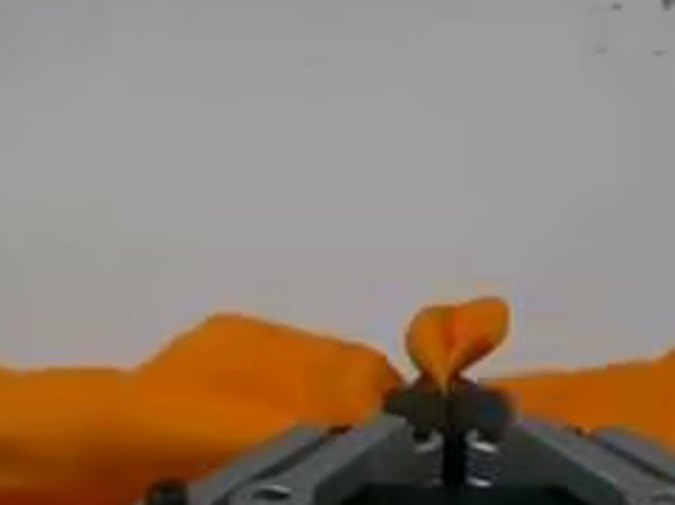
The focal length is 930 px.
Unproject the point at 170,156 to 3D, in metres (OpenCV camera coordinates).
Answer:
(-0.091, -0.054, 0.513)

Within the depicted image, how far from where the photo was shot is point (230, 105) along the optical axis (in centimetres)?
53.7

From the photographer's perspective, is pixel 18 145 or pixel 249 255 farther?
pixel 18 145

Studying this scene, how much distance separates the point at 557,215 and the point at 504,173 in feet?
0.133

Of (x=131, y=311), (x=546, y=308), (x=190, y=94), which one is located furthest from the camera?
(x=190, y=94)

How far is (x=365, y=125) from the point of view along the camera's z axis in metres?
0.489

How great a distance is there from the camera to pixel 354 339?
1.263 ft

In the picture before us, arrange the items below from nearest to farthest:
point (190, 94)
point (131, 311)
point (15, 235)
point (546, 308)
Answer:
point (546, 308) < point (131, 311) < point (15, 235) < point (190, 94)

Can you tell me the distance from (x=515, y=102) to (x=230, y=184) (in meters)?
0.154

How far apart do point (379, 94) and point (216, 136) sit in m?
0.094

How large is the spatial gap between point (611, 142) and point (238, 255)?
184 millimetres

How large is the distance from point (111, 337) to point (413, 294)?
137 millimetres

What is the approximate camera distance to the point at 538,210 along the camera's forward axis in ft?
1.344

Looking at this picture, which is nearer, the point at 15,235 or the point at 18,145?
the point at 15,235

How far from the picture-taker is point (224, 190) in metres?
0.479

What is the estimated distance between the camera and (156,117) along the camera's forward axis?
1.795 ft

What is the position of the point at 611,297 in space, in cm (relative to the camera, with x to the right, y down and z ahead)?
(10.9, 1.8, 36.3)

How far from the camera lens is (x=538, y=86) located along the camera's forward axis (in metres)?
0.476

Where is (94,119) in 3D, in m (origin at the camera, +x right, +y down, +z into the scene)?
(-0.146, -0.081, 0.565)

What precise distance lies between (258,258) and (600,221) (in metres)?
0.156

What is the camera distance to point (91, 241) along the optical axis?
1.571ft

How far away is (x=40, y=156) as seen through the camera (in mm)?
548
